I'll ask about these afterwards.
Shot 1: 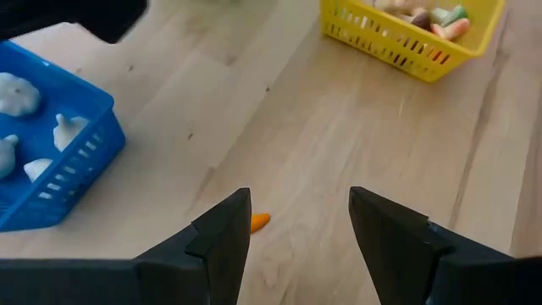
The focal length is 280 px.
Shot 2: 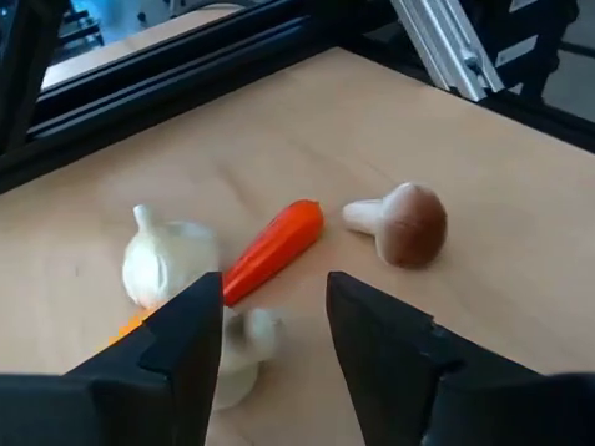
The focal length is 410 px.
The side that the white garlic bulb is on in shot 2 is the left.
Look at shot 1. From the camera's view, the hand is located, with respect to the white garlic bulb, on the right.
